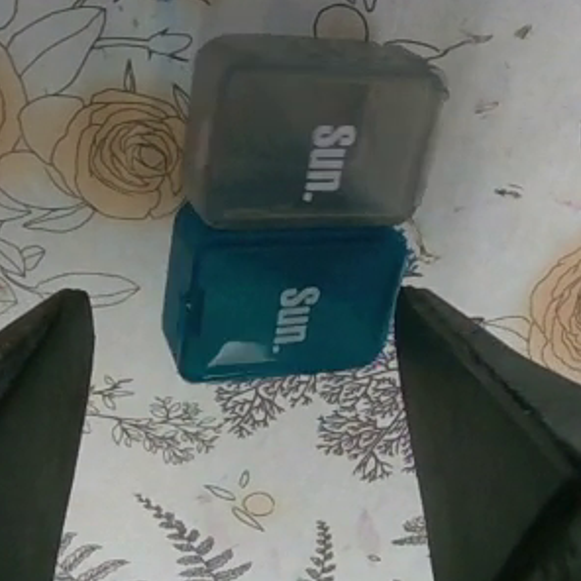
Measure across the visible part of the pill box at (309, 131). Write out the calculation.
True size ≈ 3.9 cm
Endpoints: (187, 131), (434, 131)
Size in the image = 434 - 187 = 247 px
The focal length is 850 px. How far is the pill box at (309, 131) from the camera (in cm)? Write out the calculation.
Distance from the camera = focal length * true size / size in the image = 850 * 3.9 / 247 = 13.4 cm
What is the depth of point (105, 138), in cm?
15.8
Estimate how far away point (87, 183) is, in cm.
16.2
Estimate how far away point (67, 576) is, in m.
0.205
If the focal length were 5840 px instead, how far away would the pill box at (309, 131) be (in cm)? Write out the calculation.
Distance from the camera = focal length * true size / size in the image = 5840 * 3.9 / 247 = 92.2 cm
